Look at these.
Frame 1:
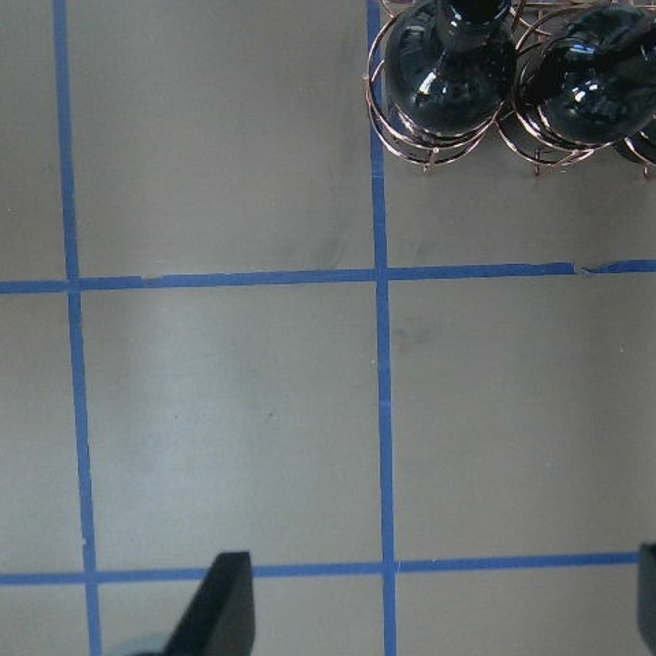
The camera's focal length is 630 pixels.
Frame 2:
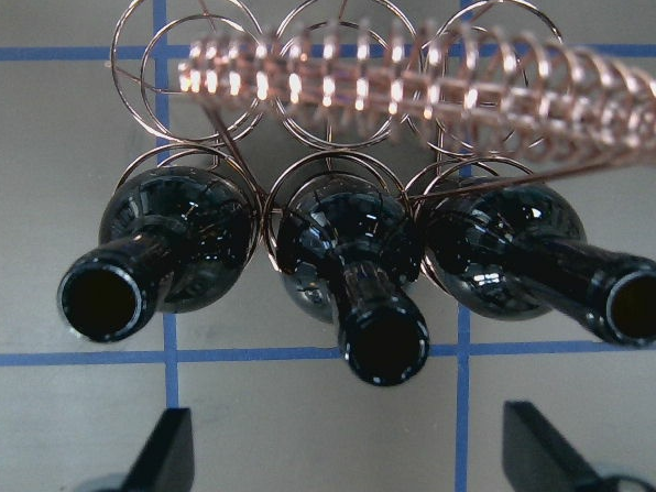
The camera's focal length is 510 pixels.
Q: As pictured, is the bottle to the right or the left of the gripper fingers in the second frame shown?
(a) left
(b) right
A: (a) left
